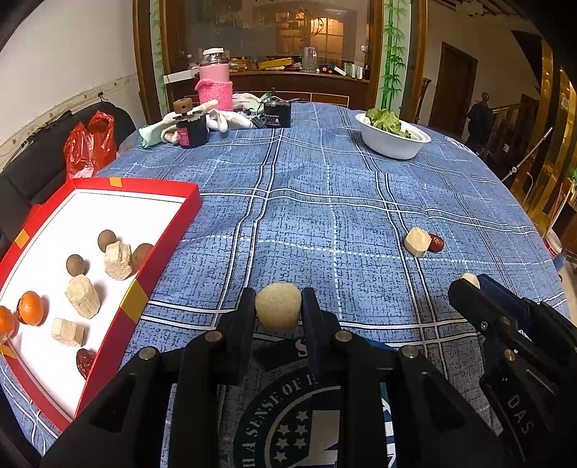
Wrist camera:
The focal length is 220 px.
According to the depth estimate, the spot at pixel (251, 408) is 0.101m from the camera.
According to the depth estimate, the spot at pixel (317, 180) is 0.270m from the camera.
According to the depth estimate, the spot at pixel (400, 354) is 0.064m from the camera.
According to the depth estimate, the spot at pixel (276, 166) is 0.292m from the camera.
